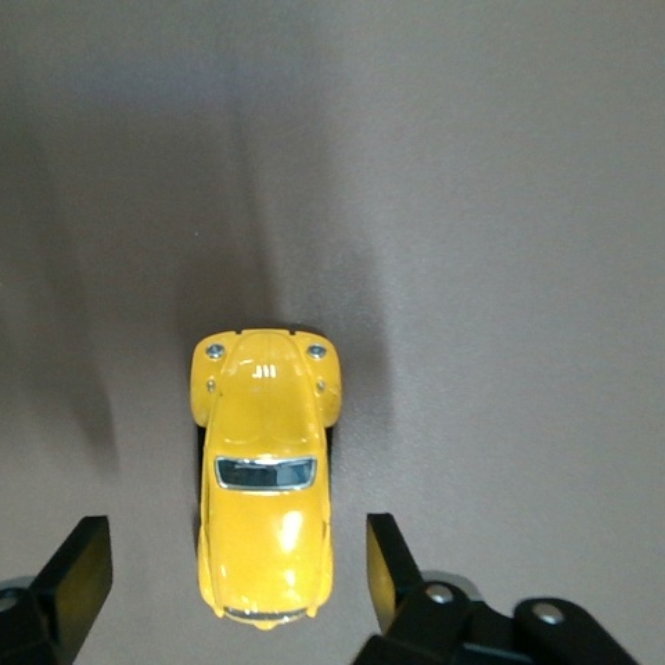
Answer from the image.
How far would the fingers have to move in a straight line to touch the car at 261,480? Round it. The car at 261,480 is 3 centimeters away.
